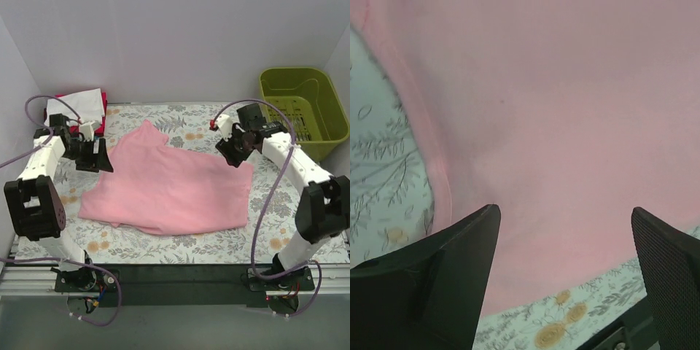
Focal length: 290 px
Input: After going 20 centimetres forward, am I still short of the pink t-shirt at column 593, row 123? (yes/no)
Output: No
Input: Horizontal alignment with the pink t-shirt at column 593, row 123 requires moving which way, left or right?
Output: Right
